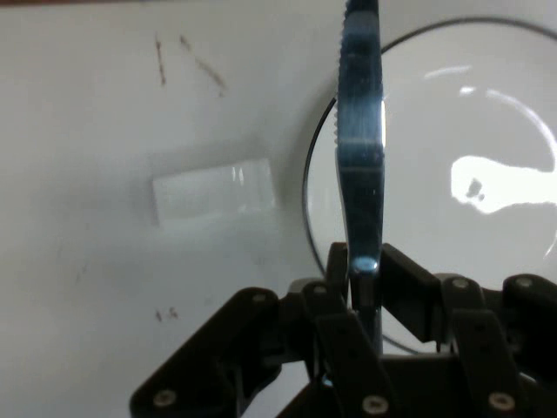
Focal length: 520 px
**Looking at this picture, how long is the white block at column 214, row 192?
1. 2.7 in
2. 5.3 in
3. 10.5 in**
1.

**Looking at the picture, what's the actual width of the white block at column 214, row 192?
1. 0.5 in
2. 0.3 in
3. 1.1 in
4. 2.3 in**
3.

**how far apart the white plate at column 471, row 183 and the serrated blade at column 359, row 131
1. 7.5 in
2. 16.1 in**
1.

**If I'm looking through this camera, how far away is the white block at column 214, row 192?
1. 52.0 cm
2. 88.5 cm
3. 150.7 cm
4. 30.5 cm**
4.

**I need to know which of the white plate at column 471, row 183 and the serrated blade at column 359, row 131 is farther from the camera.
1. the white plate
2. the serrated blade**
1.

